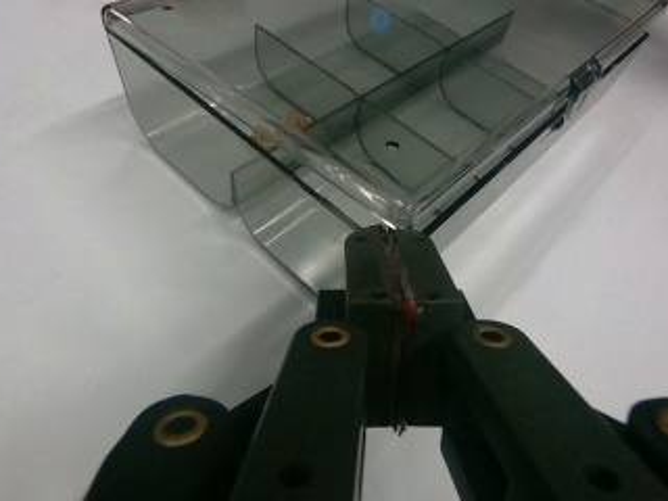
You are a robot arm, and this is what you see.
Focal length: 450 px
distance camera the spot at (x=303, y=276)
I'd estimate 14.9 centimeters.
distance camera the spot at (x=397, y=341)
I'd estimate 7.9 centimeters.
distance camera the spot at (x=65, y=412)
I'd estimate 12.1 centimeters.
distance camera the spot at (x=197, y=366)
I'd estimate 13.2 centimeters.
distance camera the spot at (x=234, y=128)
I'd estimate 12.4 centimeters.
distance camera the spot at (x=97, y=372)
I'd estimate 12.8 centimeters.
